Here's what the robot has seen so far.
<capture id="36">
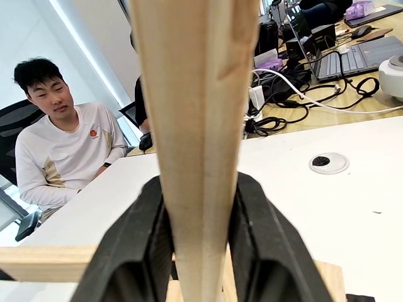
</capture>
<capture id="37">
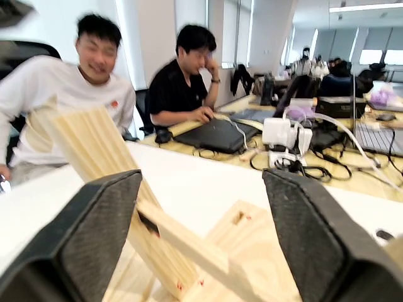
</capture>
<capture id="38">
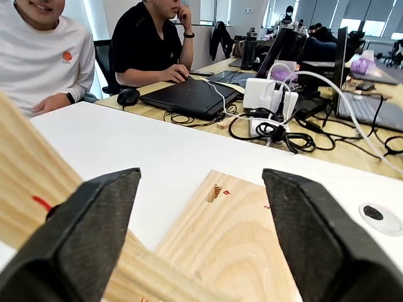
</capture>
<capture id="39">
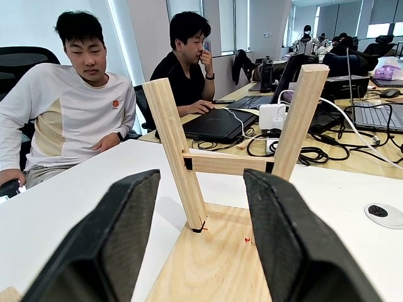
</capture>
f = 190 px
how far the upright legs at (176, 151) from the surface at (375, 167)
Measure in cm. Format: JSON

{"answer_cm": 46}

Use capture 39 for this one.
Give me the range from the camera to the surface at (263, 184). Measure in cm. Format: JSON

{"answer_cm": 7}

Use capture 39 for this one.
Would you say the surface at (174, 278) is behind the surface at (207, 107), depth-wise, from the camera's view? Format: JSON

{"answer": false}

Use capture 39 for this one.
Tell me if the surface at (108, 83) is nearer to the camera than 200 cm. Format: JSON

{"answer": true}

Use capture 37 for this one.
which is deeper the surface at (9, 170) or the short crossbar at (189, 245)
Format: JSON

{"answer": "surface at (9, 170)"}

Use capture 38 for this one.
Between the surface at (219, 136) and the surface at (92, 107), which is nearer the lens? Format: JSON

{"answer": "surface at (219, 136)"}

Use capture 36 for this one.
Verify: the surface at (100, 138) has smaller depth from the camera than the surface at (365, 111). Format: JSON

{"answer": false}

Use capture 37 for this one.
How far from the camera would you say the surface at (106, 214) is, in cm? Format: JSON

{"answer_cm": 7}

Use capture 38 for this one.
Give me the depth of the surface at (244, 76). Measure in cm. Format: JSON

{"answer_cm": 92}

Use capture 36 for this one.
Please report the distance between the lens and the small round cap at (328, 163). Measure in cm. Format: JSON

{"answer_cm": 33}

